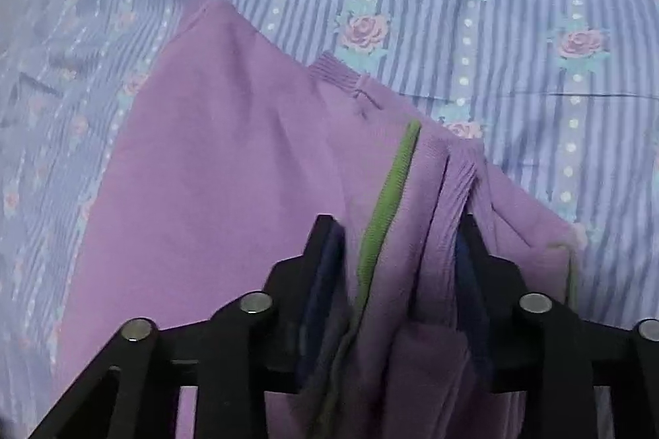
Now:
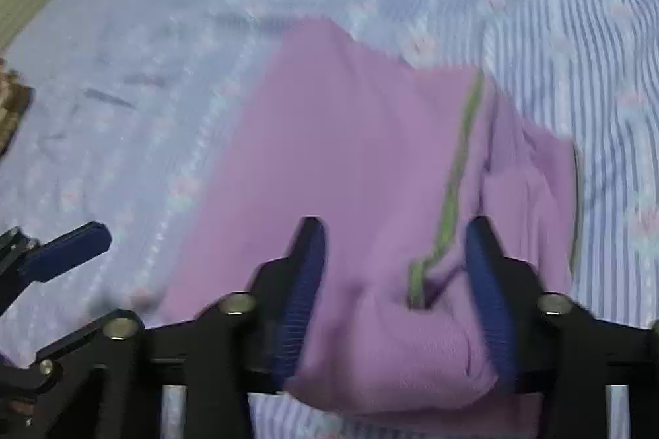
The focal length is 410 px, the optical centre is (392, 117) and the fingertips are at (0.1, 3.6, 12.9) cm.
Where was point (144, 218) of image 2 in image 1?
[61, 242]
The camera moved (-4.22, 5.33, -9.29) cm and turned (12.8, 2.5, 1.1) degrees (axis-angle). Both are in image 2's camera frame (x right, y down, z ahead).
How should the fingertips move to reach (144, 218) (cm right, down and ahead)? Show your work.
In image 1: (61, 242)
Lens distortion: too large to triangulate
Depth by eye ≈ 25.0 cm
Right of the camera ≈ -17.9 cm
Down from the camera ≈ 7.3 cm
Offset = (right, down, depth) − fingertips = (-17.9, 7.3, 25.0) − (0.1, 3.6, 12.9) = (-18.0, 3.7, 12.1) cm
Is that point where the fingertips would close? no
